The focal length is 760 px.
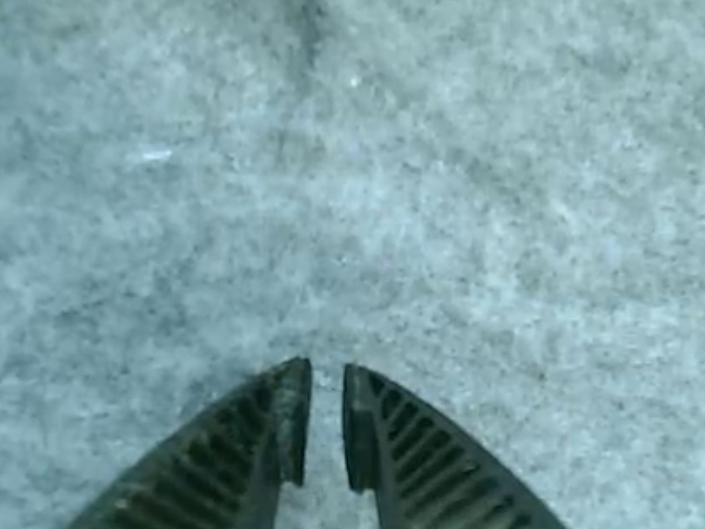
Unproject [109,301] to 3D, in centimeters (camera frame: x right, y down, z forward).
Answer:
(-4.1, 0.6, 13.1)

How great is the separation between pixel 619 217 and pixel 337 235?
5.2 cm

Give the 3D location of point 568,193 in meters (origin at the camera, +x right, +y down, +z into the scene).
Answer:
(0.040, -0.013, 0.138)

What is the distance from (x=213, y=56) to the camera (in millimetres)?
137

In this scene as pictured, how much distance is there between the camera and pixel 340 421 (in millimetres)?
131

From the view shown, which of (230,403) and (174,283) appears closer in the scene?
(230,403)

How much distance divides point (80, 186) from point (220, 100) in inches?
1.11

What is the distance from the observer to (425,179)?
13.7cm

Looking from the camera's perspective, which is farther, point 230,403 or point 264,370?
point 264,370

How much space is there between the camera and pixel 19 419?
0.128 meters

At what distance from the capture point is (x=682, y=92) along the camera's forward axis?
0.142 meters

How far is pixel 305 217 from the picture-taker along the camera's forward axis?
0.134 metres

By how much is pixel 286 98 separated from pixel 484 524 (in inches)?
3.19

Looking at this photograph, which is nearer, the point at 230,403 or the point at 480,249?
the point at 230,403

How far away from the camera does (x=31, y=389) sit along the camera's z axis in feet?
0.422

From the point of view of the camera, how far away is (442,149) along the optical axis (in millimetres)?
137

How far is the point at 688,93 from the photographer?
142 mm

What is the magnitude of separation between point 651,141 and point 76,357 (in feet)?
0.359

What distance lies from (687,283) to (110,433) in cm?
10.5

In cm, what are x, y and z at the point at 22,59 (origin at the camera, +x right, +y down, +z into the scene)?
(-5.7, -3.6, 13.5)
